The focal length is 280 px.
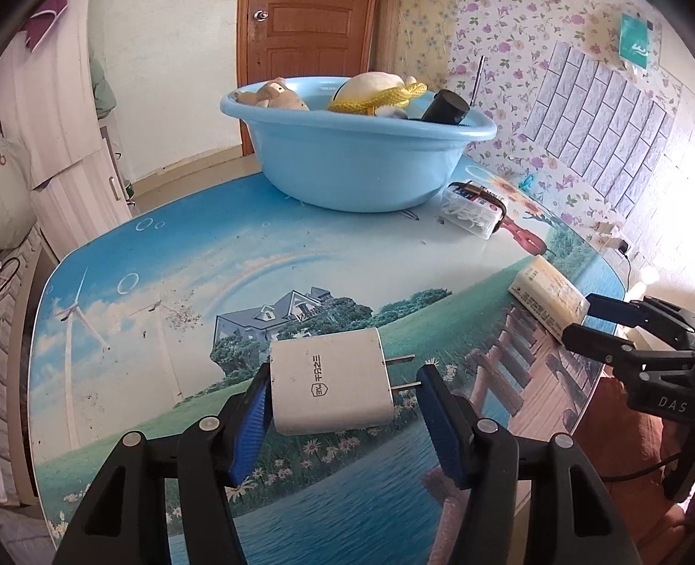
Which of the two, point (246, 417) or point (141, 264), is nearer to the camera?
point (246, 417)

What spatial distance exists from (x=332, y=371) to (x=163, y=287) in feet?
0.465

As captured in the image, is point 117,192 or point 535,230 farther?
point 117,192

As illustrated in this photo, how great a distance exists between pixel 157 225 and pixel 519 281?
30.5 cm

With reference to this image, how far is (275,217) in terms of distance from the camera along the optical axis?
0.225m

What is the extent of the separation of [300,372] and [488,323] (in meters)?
0.127

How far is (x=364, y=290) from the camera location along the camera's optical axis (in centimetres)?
17.6

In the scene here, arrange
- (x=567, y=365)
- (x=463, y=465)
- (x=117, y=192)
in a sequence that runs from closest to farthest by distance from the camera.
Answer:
1. (x=463, y=465)
2. (x=567, y=365)
3. (x=117, y=192)

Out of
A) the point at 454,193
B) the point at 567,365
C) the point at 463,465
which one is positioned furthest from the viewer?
the point at 454,193

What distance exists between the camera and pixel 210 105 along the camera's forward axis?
1168 millimetres

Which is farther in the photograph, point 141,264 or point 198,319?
point 141,264

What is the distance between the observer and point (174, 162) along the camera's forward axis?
1259 mm

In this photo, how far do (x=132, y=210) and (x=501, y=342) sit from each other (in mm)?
1440

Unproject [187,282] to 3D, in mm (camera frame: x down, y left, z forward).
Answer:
(-1, 110, 171)

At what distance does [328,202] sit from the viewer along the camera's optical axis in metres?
0.214

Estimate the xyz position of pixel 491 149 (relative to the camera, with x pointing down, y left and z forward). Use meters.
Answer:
(-0.722, -0.765, 1.247)

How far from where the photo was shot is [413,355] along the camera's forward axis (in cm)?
13.6

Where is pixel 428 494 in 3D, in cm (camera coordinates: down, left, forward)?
(9.5, -3.7, 9.6)

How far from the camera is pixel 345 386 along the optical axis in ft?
0.326

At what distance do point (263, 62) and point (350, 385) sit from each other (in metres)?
1.704

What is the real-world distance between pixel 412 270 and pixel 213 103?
157.1 centimetres

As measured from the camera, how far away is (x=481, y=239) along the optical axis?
0.752 ft

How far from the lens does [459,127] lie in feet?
0.491
